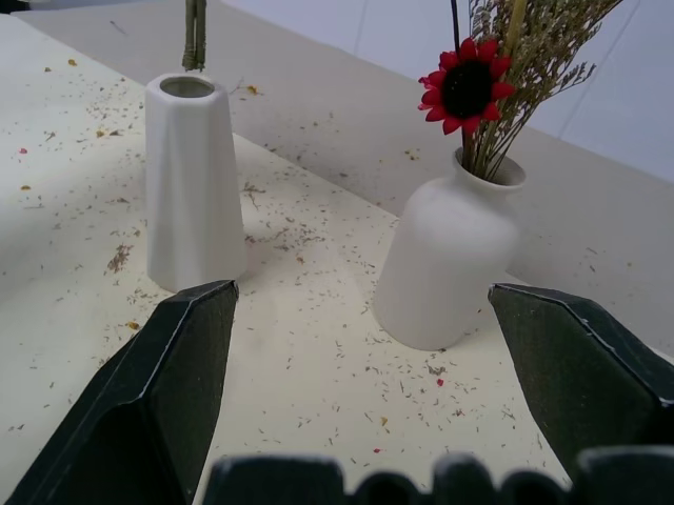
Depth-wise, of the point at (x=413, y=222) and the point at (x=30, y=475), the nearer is the point at (x=30, y=475).
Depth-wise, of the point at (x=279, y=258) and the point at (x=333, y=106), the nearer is the point at (x=279, y=258).
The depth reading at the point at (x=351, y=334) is 30.6 centimeters.
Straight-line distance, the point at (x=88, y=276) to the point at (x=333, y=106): 41.0 centimeters.
